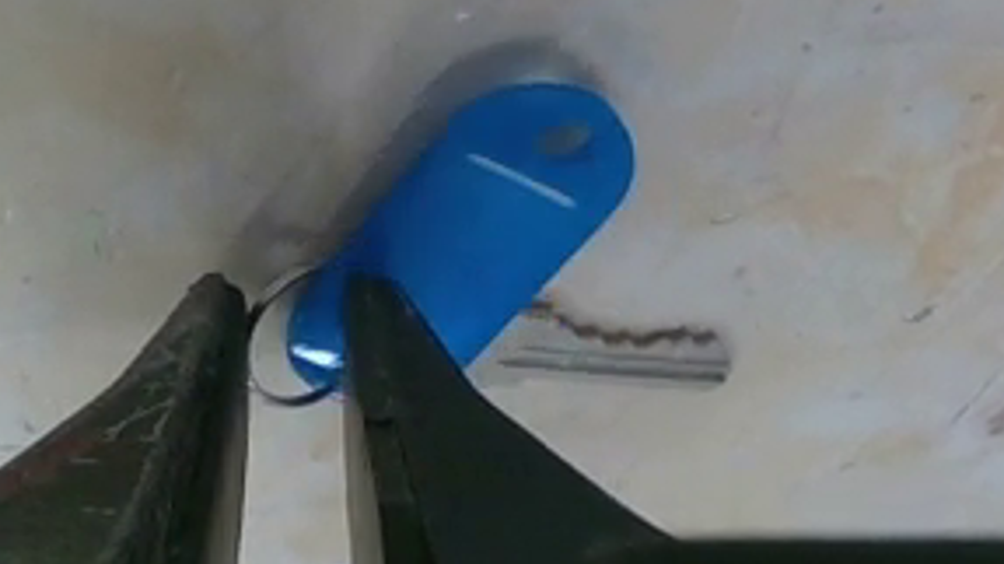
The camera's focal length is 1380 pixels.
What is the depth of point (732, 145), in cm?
15.3
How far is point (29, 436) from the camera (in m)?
0.16
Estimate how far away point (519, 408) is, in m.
0.17
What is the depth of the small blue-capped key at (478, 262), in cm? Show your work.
True size ≈ 1.9 cm
Edge pixels: (394, 187), (527, 306)
Size in the image = √((527 − 394)² + (306 − 187)²) = 178 px
Depth = focal length × true size / size in the image = 1380 × 1.9 / 178 = 14.7 cm
